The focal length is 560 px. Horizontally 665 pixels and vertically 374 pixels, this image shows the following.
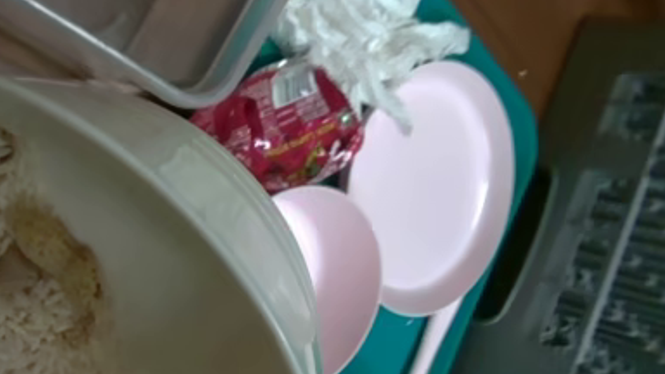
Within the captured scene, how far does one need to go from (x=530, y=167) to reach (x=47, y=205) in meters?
0.448

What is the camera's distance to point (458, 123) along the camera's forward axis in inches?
17.24

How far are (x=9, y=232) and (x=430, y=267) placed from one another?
14.22 inches

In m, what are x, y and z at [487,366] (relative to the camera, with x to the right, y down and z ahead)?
(0.128, 0.148, 0.461)

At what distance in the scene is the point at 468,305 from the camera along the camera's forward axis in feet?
1.545

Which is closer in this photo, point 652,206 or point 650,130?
point 650,130

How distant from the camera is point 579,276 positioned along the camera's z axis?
44.9 centimetres

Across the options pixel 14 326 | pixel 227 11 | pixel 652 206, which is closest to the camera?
pixel 14 326

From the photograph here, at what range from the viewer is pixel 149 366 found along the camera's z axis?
0.417 ft

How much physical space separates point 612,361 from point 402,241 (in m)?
0.411

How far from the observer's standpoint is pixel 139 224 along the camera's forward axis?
115mm

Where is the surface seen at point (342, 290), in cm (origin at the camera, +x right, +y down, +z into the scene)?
(0.6, 6.4, 34.8)

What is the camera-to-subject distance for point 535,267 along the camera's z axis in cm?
47.3

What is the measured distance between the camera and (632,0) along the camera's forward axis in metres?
0.606

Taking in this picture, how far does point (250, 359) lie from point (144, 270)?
0.098 feet

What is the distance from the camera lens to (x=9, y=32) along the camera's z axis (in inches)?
9.56

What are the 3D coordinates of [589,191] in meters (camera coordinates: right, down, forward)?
(0.214, 0.004, 0.473)

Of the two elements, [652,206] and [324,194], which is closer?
[324,194]

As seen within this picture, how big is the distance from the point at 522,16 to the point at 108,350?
0.458m

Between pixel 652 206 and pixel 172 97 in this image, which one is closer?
pixel 172 97

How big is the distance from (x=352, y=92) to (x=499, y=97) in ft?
0.585

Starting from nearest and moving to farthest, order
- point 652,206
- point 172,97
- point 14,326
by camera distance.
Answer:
point 14,326, point 172,97, point 652,206

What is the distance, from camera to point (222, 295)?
0.119m
